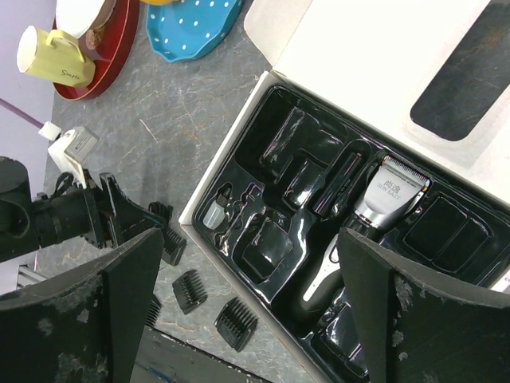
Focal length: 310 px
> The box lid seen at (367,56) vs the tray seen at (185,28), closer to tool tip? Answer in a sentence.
My pick is the box lid.
